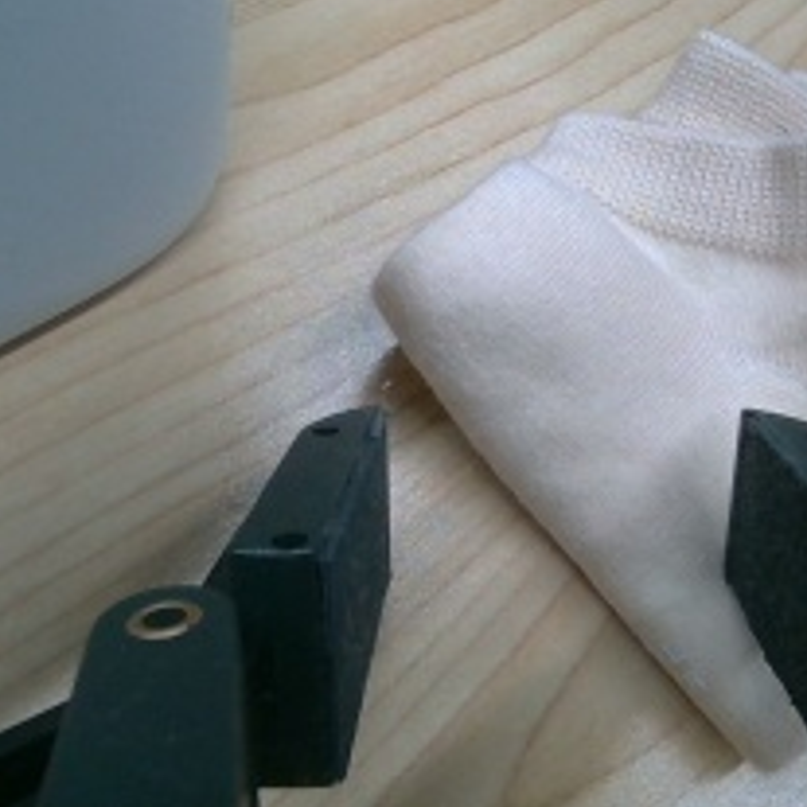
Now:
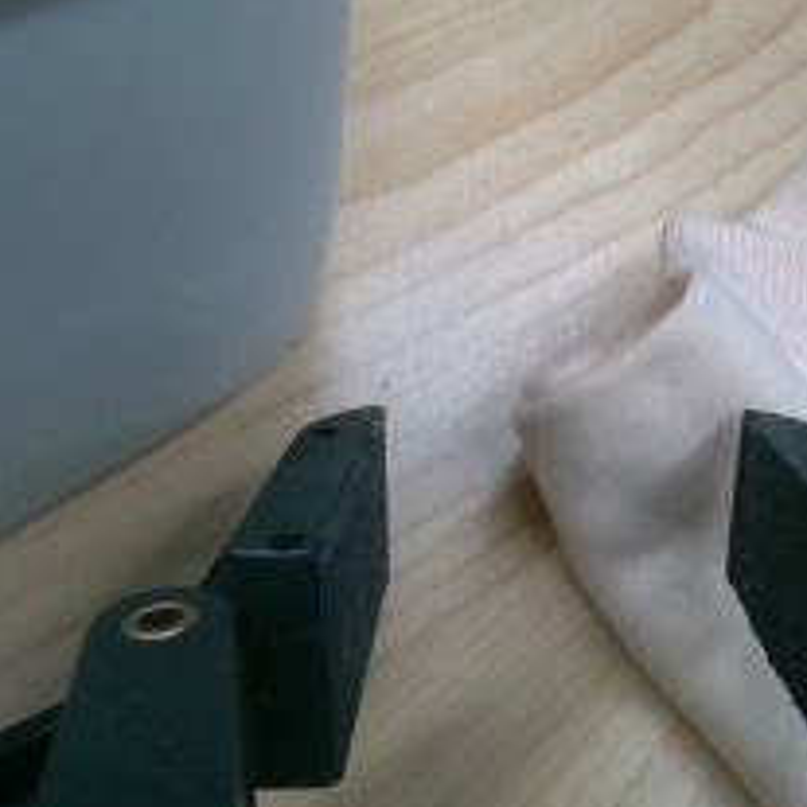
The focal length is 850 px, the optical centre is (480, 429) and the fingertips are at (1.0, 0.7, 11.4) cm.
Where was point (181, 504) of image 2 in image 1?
[87, 376]
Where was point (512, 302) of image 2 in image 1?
[412, 193]
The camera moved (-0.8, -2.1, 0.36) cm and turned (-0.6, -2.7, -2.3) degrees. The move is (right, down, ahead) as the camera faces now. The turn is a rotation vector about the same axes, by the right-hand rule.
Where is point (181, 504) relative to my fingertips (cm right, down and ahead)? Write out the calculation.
Same point in image 1: (87, 376)
Lens distortion: small
Without the rotation = (87, 376) rotated by (0.6, 2.7, 2.3) degrees = (137, 354)
Disparity in y = 354 - 504 = -150 px
Pixels from centre = 354 - 429 = -75 px
Depth = (focal length * move down - pixels from centre * move ahead) / disparity = (850 * (-2.1) - (-75) * 0.36) / (-150) = (-1785 - (-27)) / (-150) = -1758 / (-150) = 11.7 cm
Right of the camera = (x - centre x) * depth / focal length = (181 - 480) * 11.7 / 850 = -4.1 cm
Down from the camera = (y - centre y) * depth / focal length = (504 - 429) * 11.7 / 850 = 1.0 cm
Offset = (right, down, depth) - fingertips = (-4.1, 1.0, 11.7) - (1.0, 0.7, 11.4) = (-5.1, 0.3, 0.3) cm
Would the fingertips close on that exact spot? no
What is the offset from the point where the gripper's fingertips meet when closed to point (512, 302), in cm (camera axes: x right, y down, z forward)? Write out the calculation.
Same point in image 1: (412, 193)
Lens distortion: small
Without the rotation = (412, 193) rotated by (0.6, 2.7, 2.3) degrees = (462, 182)
Disparity in y = 182 - 302 = -120 px
Pixels from centre = 182 - 429 = -247 px
Depth = (focal length * move down - pixels from centre * move ahead) / disparity = (850 * (-2.1) - (-247) * 0.36) / (-120) = (-1785 - (-88.92)) / (-120) = -1696.08 / (-120) = 14.1 cm
Right of the camera = (x - centre x) * depth / focal length = (512 - 480) * 14.1 / 850 = 0.5 cm
Down from the camera = (y - centre y) * depth / focal length = (302 - 429) * 14.1 / 850 = -2.1 cm
Offset = (right, down, depth) - fingertips = (0.5, -2.1, 14.1) - (1.0, 0.7, 11.4) = (-0.5, -2.8, 2.7) cm
Would the fingertips close on that exact spot? no
